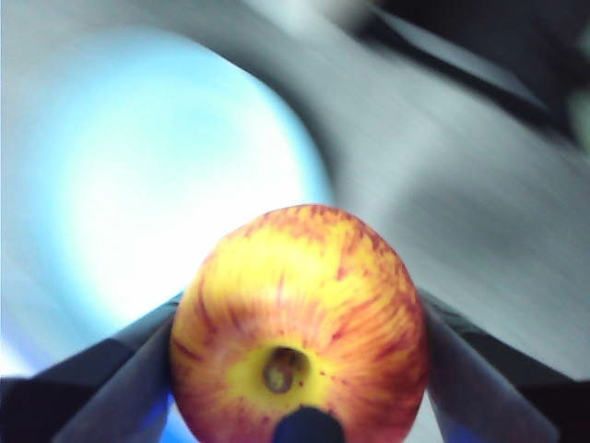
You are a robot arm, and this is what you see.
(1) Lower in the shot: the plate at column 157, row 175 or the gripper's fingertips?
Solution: the gripper's fingertips
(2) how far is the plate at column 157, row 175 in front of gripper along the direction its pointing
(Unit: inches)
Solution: 5.6 inches
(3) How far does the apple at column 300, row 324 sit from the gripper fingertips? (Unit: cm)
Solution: 4.5 centimeters
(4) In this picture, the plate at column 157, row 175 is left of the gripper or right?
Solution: left
